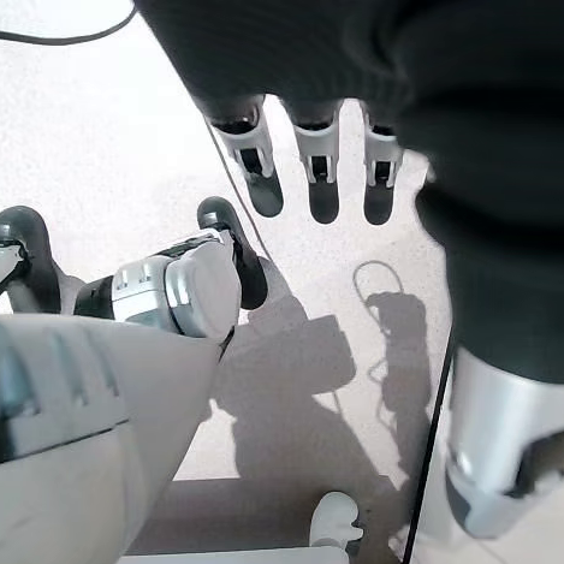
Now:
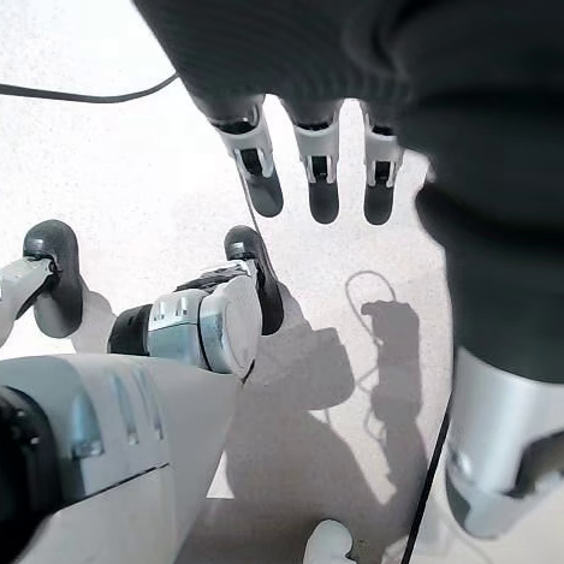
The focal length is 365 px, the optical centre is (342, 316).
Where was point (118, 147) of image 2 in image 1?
[77, 122]
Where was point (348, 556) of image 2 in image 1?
[354, 524]
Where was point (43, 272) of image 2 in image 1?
[14, 258]
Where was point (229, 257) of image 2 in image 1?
[201, 228]
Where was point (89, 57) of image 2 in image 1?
[37, 30]
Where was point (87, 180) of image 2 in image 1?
[49, 161]
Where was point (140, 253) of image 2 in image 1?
[112, 233]
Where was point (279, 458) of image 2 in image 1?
[277, 433]
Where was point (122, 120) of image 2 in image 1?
[78, 94]
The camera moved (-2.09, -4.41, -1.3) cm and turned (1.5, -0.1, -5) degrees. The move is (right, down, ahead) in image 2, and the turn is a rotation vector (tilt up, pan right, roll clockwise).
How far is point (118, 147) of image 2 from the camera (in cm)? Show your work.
Match in image 1: (77, 122)
Lens distortion: too large to triangulate
Depth by eye ≈ 57.8 cm
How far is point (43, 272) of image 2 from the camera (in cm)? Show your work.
Match in image 1: (14, 258)
Lens distortion: too large to triangulate
Depth by eye ≈ 54.4 cm
